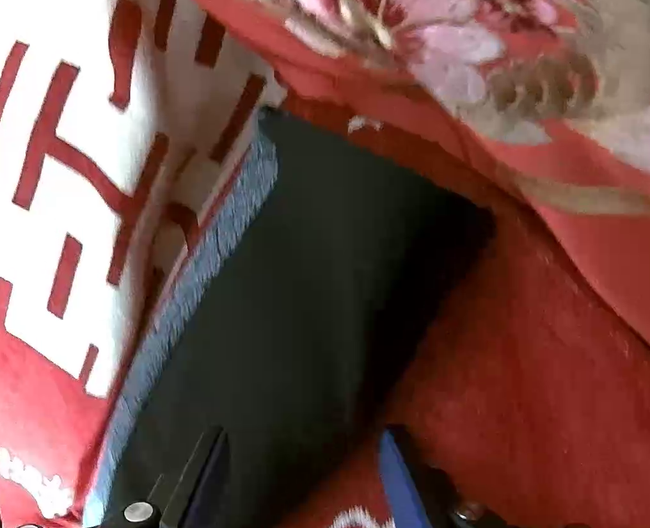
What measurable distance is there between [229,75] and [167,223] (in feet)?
0.384

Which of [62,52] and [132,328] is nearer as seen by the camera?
[62,52]

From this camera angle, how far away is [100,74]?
0.198 meters

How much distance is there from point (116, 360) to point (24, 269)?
110 millimetres

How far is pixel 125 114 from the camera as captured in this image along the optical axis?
211 mm

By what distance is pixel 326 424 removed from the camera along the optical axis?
132 millimetres

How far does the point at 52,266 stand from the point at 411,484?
0.920 feet

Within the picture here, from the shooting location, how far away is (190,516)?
2.70 inches

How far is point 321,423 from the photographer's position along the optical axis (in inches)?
5.24

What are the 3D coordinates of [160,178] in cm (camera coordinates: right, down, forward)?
(-10.8, -6.1, 24.5)

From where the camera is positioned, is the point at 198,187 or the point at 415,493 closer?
the point at 415,493

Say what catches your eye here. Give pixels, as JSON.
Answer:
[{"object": "floral quilt", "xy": [569, 60]}]

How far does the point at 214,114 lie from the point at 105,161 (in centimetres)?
8.2

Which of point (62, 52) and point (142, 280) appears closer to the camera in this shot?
point (62, 52)

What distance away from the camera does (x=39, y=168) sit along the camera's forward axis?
0.214m

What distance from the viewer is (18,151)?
208mm

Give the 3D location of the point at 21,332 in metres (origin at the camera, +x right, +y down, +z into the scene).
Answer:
(-0.259, 0.046, 0.259)

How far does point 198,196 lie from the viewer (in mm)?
284
